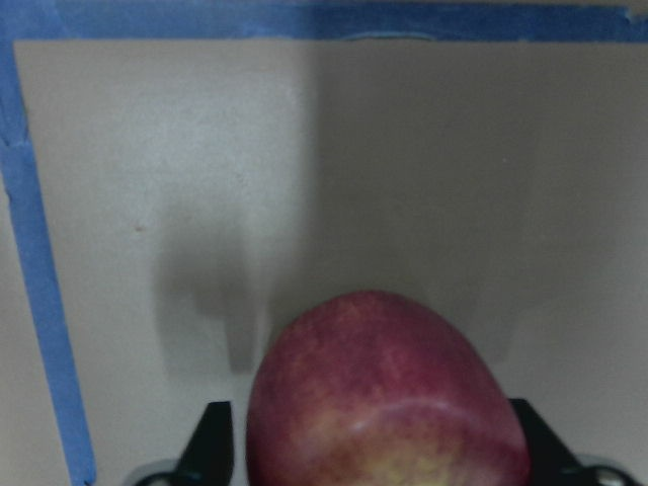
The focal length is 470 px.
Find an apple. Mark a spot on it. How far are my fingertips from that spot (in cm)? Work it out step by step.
Where the fingertips would meet: pixel (363, 413), depth ≈ 16.0 cm
Apple: pixel (375, 394), depth ≈ 12.0 cm
Forward = object depth - fingertip depth = 12.0 - 16.0 = -4.0 cm
Right of the fingertips ≈ 0.0 cm
Down from the fingertips ≈ -1.9 cm
Total distance = √(forward² + right² + down²) = √((-4.0)² + 0.0² + (-1.9)²) = 4.4 cm
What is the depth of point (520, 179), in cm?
15.3
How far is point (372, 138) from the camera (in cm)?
14.4
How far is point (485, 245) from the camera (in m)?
0.159
